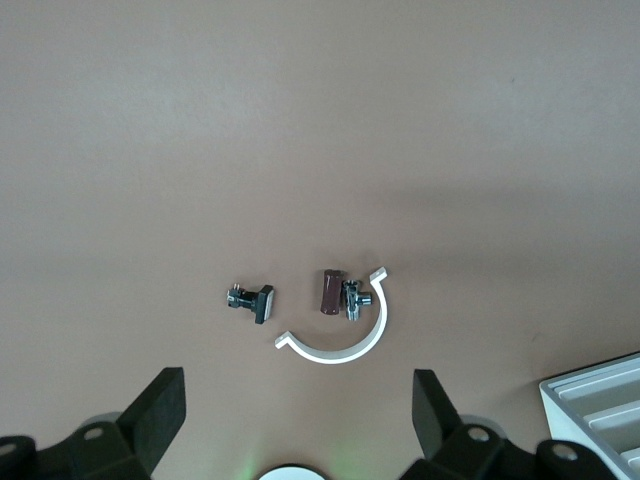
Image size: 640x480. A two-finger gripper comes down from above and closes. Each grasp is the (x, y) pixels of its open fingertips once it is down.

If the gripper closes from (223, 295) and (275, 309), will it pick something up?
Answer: Yes

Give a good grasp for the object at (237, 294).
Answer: [[250, 319], [257, 278]]

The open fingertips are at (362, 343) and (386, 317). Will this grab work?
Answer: No

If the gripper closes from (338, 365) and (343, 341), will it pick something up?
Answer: Yes

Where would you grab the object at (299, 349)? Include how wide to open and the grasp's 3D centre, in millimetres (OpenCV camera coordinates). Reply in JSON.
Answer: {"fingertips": [[357, 331], [371, 351]], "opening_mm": 41, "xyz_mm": [64, 150, 595]}

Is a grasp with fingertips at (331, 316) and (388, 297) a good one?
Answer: No

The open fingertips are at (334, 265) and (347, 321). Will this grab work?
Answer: Yes

